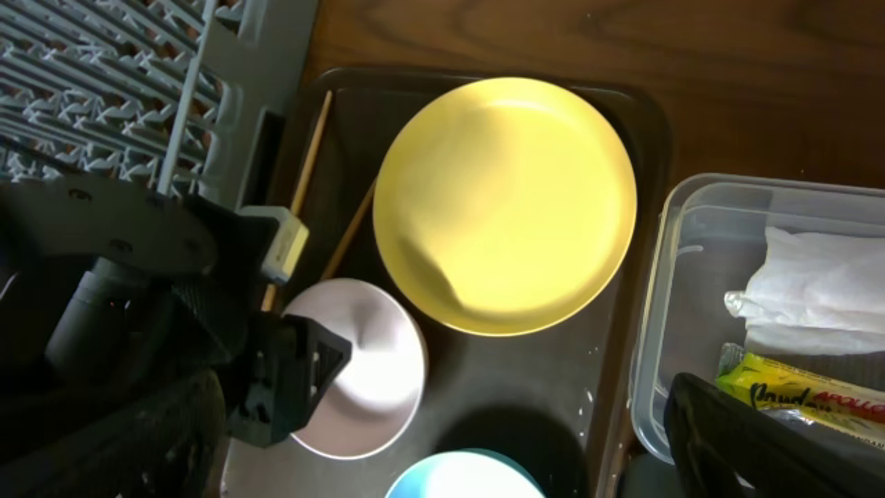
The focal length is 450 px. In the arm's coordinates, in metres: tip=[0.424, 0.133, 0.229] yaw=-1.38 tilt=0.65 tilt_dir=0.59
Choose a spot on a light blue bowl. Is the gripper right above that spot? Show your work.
Light blue bowl: pixel (468, 472)
Spot straight below the gripper: (533, 350)
Error right in the picture ≈ -0.044 m
Error up in the picture ≈ -0.081 m
Picture right, in the arm's axes = (cos(yaw), sin(yaw)) = (cos(-1.38), sin(-1.38)) = (0.190, -0.982)
Picture up, in the arm's axes = (-sin(yaw), cos(yaw)) = (0.982, 0.190)
Move = error right × picture right + error up × picture up = -0.044 × (0.190, -0.982) + (-0.081) × (0.982, 0.190) = (-0.088, 0.028) m
Target = tip + move = (0.424, 0.133) + (-0.088, 0.028) = (0.336, 0.161) m
Length of the move = √((-0.088)² + 0.028²) = 0.092 m
Lined up (within 0.02 m)? 0.092 ≥ 0.02, so no
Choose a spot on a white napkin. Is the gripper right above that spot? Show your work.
White napkin: pixel (809, 305)
Spot straight below the gripper: (533, 350)
Error right in the picture ≈ 0.158 m
Error up in the picture ≈ 0.031 m
Picture right, in the arm's axes = (cos(yaw), sin(yaw)) = (cos(-1.38), sin(-1.38)) = (0.190, -0.982)
Picture up, in the arm's axes = (-sin(yaw), cos(yaw)) = (0.982, 0.190)
Move = error right × picture right + error up × picture up = 0.158 × (0.190, -0.982) + 0.031 × (0.982, 0.190) = (0.060, -0.149) m
Target = tip + move = (0.424, 0.133) + (0.060, -0.149) = (0.484, -0.016) m
Length of the move = √(0.060² + (-0.149)²) = 0.161 m
Lined up (within 0.02 m)? 0.161 ≥ 0.02, so no
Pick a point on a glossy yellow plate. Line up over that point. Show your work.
Glossy yellow plate: pixel (505, 213)
Spot straight below the gripper: (533, 350)
Error right in the picture ≈ -0.018 m
Error up in the picture ≈ 0.099 m
Picture right, in the arm's axes = (cos(yaw), sin(yaw)) = (cos(-1.38), sin(-1.38)) = (0.190, -0.982)
Picture up, in the arm's axes = (-sin(yaw), cos(yaw)) = (0.982, 0.190)
Move = error right × picture right + error up × picture up = -0.018 × (0.190, -0.982) + 0.099 × (0.982, 0.190) = (0.094, 0.036) m
Target = tip + move = (0.424, 0.133) + (0.094, 0.036) = (0.518, 0.169) m
Length of the move = √(0.094² + 0.036²) = 0.101 m
Lined up already (within 0.02 m)? 0.101 ≥ 0.02, so no
